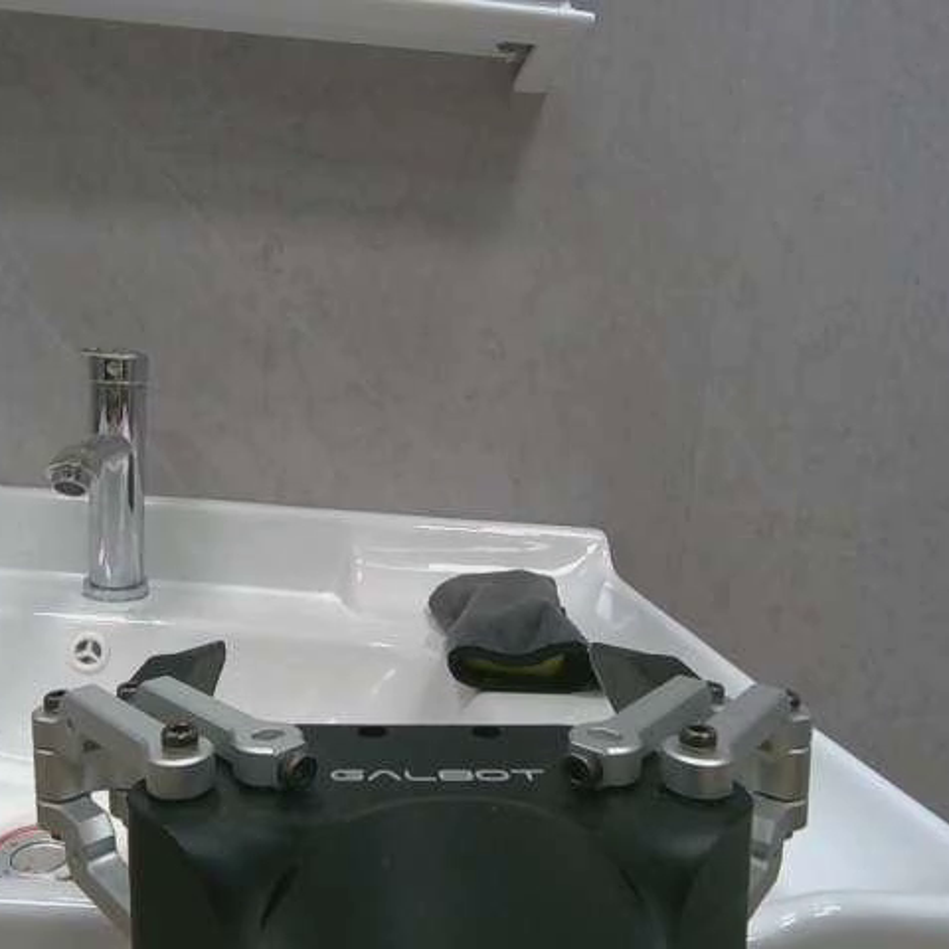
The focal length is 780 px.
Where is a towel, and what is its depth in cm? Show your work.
Location: (511, 629)
Endpoints: (443, 637), (577, 629)
Apparent size = sqrt((577 - 443)^2 + (637 - 629)^2) = 134 px
True size ≈ 8.5 cm
Depth = focal length * true size / apparent size = 780 * 8.5 / 134 = 49.5 cm
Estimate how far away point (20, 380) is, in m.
0.656
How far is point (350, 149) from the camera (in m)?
0.639
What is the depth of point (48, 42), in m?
0.621
